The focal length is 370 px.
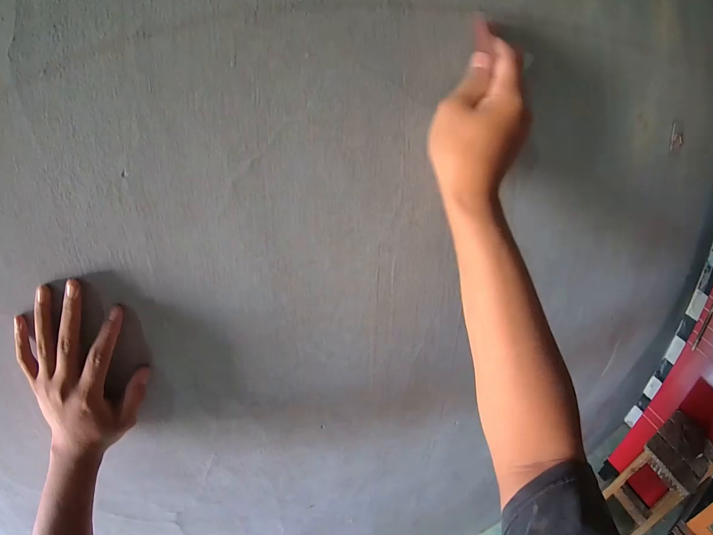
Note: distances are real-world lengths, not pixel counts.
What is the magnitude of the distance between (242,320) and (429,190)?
20.2cm

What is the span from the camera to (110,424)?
0.835 ft

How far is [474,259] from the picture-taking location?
10.64 inches

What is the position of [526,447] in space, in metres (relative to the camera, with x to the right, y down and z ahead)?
(0.139, 0.145, 0.247)

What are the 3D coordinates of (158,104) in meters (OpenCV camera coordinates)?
(-0.130, -0.109, 0.198)

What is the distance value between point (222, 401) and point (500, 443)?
269 mm

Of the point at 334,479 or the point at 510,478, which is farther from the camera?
the point at 334,479

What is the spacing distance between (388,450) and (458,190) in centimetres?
41.0

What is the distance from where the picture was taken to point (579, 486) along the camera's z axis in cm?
20.0

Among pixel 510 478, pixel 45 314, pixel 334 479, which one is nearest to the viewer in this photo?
pixel 45 314

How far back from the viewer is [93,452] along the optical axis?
241mm

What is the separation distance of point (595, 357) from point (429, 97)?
0.779 meters

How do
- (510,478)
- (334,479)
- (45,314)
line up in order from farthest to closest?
(334,479)
(510,478)
(45,314)

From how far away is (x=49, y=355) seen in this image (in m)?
0.213

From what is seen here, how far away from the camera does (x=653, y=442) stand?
0.799 m

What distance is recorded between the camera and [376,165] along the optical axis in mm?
287

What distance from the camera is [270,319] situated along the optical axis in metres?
0.312

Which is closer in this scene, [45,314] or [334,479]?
[45,314]

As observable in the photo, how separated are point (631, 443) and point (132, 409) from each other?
1.786 meters

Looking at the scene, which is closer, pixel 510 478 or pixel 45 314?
pixel 45 314

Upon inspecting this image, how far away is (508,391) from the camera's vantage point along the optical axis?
10.23 inches

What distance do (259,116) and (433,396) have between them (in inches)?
16.09

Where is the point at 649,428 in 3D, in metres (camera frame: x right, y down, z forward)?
(1.274, 0.682, 1.077)
